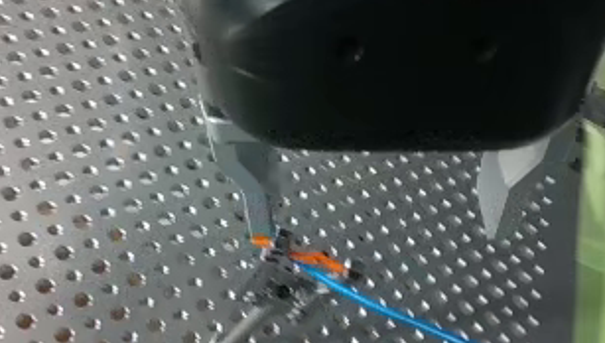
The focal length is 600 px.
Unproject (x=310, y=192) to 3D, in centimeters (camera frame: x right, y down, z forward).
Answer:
(0.5, 1.4, 39.1)

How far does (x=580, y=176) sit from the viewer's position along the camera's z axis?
0.47 metres

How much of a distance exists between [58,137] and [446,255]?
25.4cm

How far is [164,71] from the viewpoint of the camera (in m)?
0.40

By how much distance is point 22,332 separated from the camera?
308mm

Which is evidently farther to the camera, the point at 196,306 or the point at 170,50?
the point at 170,50

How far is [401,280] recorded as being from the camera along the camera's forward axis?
381mm

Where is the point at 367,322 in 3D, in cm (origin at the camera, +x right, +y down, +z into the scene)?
(4.0, 9.3, 36.3)

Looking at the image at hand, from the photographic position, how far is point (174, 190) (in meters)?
0.37

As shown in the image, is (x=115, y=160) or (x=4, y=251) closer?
(x=4, y=251)

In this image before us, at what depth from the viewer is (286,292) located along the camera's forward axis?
229mm

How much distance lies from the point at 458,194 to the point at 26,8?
1.014 feet

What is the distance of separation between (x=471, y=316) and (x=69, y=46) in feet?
1.01

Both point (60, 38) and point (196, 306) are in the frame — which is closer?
point (196, 306)

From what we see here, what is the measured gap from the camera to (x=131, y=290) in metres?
0.33

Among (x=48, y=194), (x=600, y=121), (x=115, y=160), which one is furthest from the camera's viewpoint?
(x=600, y=121)

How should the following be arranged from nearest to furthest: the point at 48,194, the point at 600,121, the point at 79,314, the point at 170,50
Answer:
the point at 79,314
the point at 48,194
the point at 170,50
the point at 600,121

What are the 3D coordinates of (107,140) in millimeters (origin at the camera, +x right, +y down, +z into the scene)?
(-116, -18, 367)

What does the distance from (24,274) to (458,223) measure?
0.27 m

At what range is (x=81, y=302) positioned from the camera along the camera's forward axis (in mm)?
323

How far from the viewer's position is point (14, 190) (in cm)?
34.0

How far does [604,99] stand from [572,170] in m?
0.09

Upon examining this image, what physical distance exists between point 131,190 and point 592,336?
1.062ft
